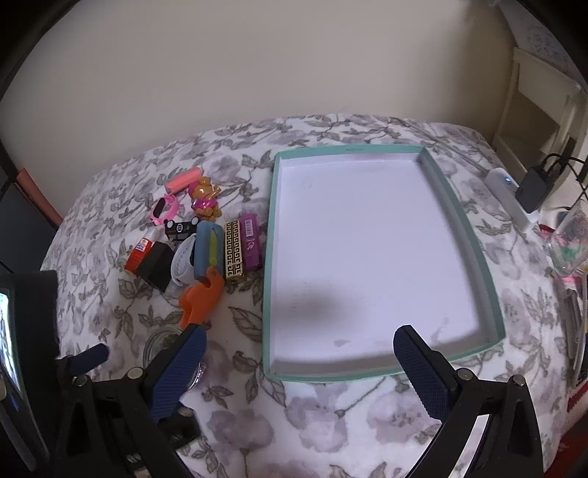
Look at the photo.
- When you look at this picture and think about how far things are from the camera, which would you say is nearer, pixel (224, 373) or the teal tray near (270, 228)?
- I'd say pixel (224, 373).
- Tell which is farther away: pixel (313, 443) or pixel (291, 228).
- That would be pixel (291, 228).
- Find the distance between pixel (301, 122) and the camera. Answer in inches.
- Somewhere near 16.1 in.
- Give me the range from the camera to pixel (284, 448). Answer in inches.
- Its depth is about 6.0 in.
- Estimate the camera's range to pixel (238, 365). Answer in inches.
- About 7.9 in.
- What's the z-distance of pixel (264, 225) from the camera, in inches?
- Approximately 11.1 in.
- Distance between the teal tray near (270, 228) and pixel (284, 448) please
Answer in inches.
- 8.8 in or so.
